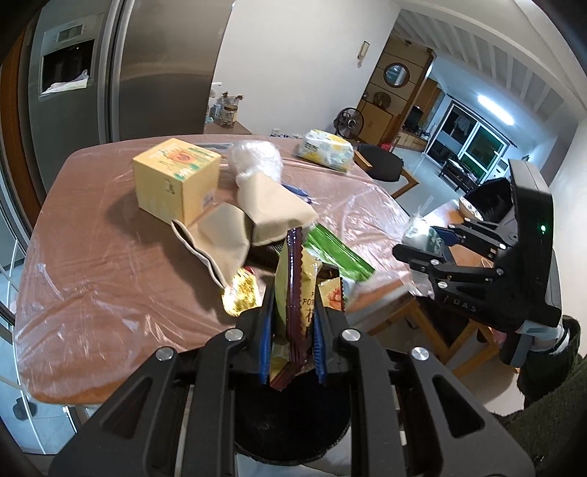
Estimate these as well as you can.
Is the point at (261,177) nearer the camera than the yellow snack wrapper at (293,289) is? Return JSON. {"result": false}
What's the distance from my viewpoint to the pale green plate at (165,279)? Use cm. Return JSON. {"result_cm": null}
